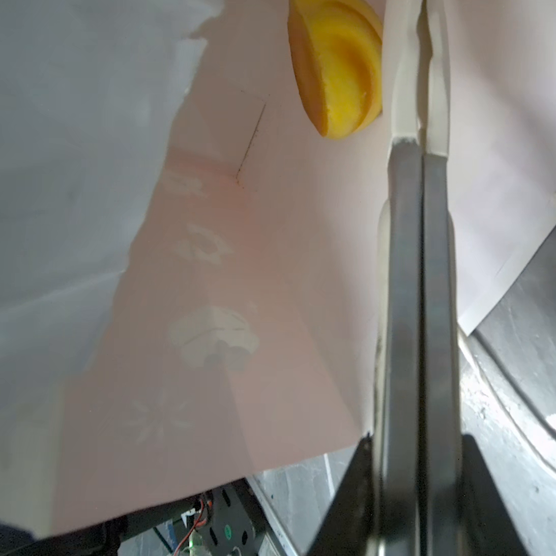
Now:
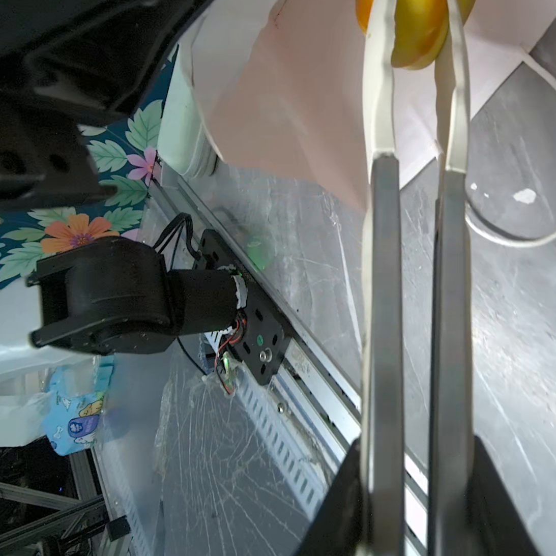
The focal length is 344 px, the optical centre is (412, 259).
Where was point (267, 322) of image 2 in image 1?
[236, 511]
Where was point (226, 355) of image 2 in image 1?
[190, 538]
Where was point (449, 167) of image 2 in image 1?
moved
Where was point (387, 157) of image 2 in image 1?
moved
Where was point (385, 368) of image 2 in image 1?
moved
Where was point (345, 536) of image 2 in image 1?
on the gripper
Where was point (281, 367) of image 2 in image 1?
out of view
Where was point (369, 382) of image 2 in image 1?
moved
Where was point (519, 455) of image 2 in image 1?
out of view
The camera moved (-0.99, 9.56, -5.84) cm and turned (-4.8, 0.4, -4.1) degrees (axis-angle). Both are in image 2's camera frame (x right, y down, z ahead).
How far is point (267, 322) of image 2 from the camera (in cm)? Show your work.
In image 1: (236, 511)
Lens distortion: small, but non-square pixels can throw off triangulation
Depth by eye ≈ 34.7 cm
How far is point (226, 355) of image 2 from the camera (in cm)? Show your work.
In image 1: (190, 538)
Lens distortion: small, but non-square pixels can throw off triangulation
Depth by eye ≈ 39.0 cm
